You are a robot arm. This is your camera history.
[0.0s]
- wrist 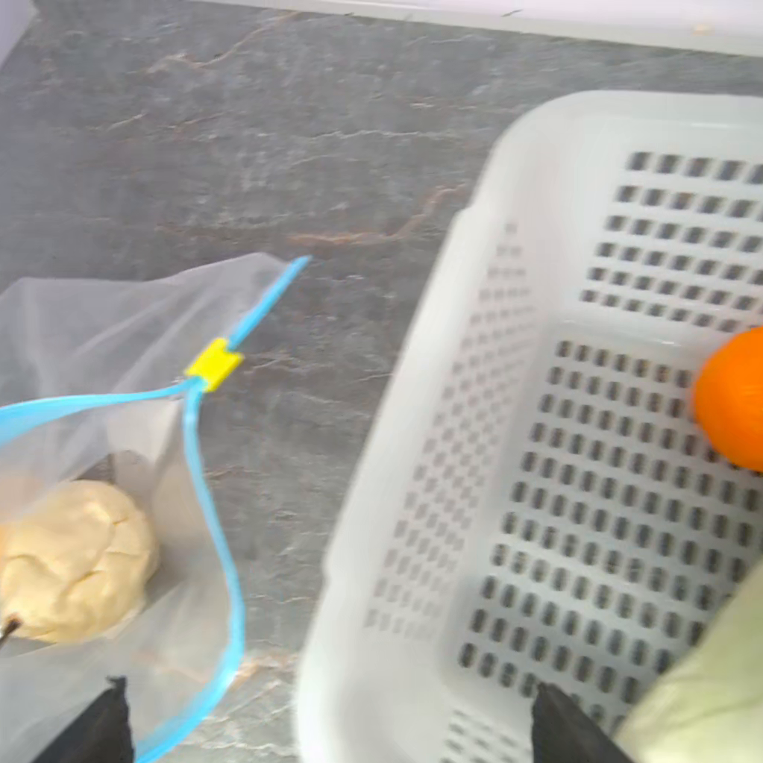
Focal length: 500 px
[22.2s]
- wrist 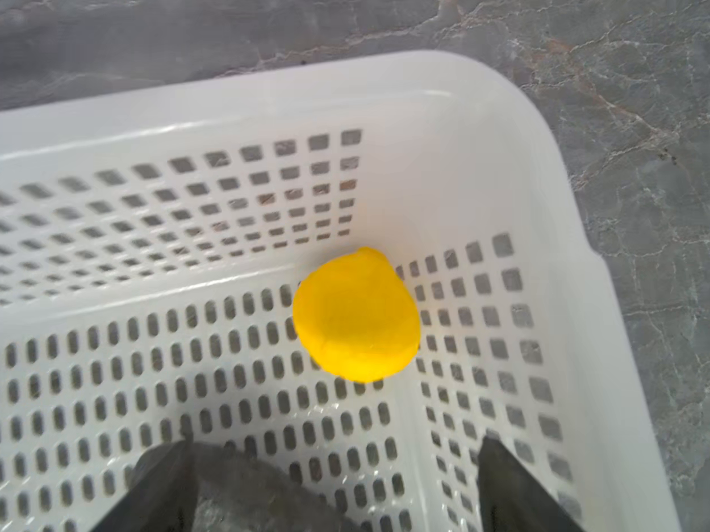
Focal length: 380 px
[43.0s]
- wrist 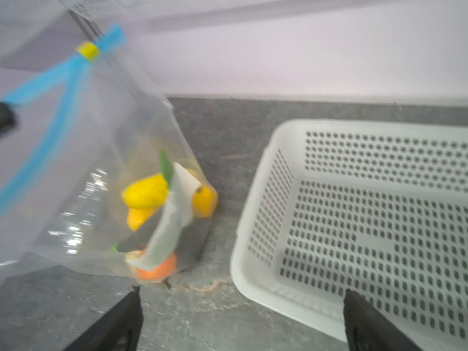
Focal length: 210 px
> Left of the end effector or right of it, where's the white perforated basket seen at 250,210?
I'd say right.
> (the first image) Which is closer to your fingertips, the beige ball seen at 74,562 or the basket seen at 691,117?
The beige ball is nearest.
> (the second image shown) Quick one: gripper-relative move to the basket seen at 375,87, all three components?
Travel 1.2 centimetres to the right, 7.6 centimetres up and 5.1 centimetres forward.
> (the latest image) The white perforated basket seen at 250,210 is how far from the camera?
About 29.7 centimetres.
